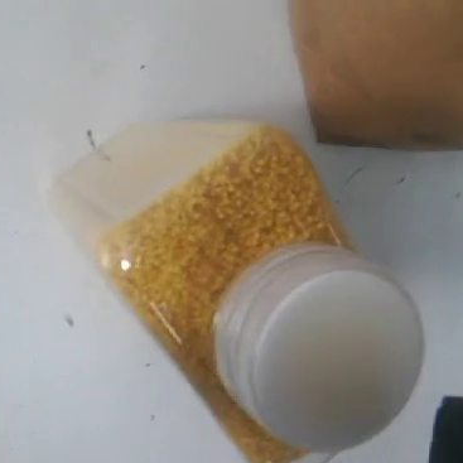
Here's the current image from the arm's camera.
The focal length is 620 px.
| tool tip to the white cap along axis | 0.008 m |
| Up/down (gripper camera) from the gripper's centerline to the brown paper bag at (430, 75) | up |
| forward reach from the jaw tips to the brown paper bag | 0.084 m |
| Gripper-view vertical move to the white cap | up |
